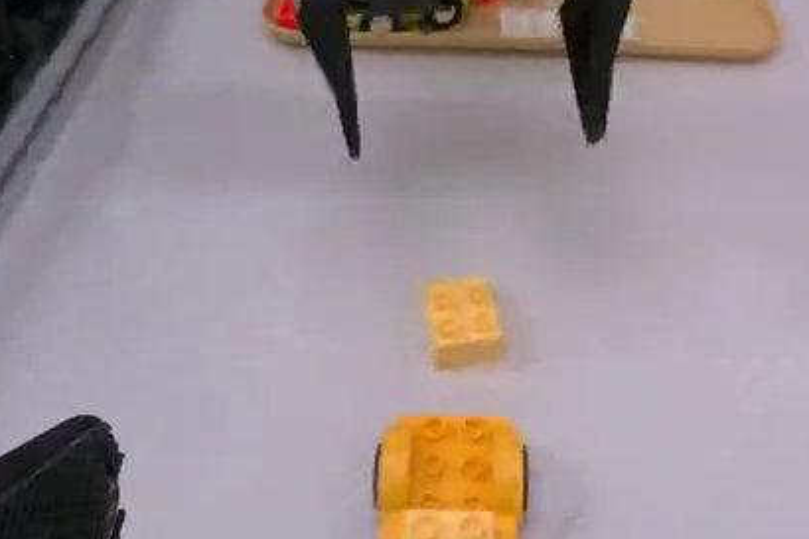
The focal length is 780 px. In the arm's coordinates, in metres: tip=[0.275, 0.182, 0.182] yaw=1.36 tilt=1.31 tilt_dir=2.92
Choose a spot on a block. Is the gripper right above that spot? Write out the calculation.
Block: pixel (464, 320)
Going straight down, the gripper lands: below the picture
Gap right in the picture ≈ 0.000 m
Gap up in the picture ≈ 0.176 m
Picture right, in the arm's axes = (cos(yaw), sin(yaw)) = (cos(1.36), sin(1.36)) = (0.209, 0.978)
Picture up, in the arm's axes = (-sin(yaw), cos(yaw)) = (-0.978, 0.209)
Move = gap right × picture right + gap up × picture up = 0.000 × (0.209, 0.978) + 0.176 × (-0.978, 0.209) = (-0.172, 0.037) m
Target = tip + move = (0.275, 0.182) + (-0.172, 0.037) = (0.103, 0.219) m
Length of the move = √((-0.172)² + 0.037²) = 0.176 m
Lined up (within 0.02 m)? 0.176 ≥ 0.02, so no
